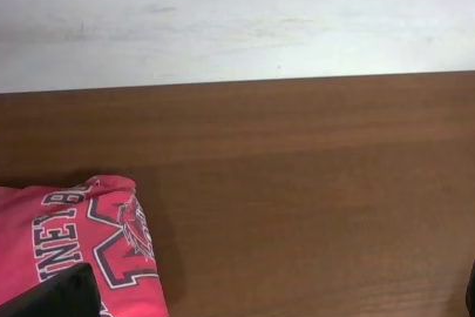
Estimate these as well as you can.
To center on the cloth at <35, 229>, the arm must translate left.
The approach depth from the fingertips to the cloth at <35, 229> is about 28 centimeters.
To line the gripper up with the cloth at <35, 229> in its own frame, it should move 29 centimeters to the left and 20 centimeters down.
